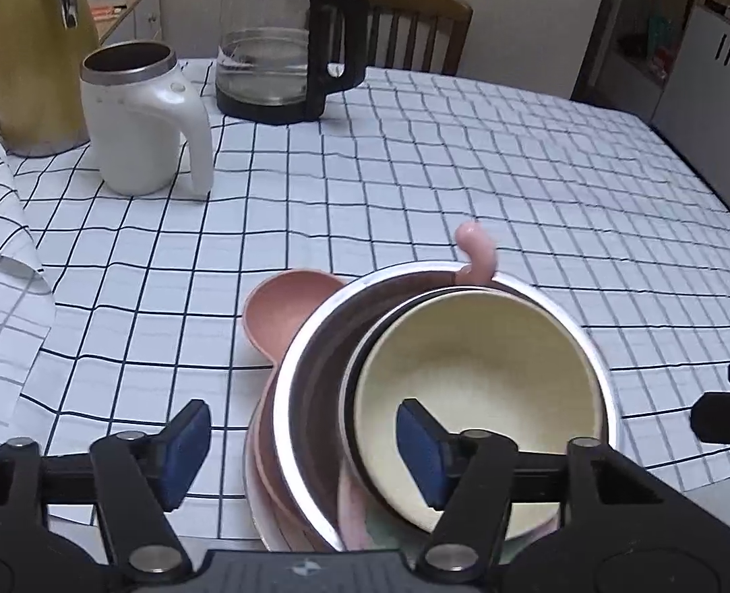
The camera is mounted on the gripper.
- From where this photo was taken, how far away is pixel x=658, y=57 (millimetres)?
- about 2416 millimetres
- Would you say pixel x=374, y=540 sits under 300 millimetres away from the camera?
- yes
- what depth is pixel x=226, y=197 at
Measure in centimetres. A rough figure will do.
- about 46 centimetres
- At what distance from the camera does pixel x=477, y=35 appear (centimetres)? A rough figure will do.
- about 131 centimetres
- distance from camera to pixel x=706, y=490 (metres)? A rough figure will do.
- about 0.32 metres
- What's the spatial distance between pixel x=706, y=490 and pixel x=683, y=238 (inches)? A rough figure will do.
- about 15 inches
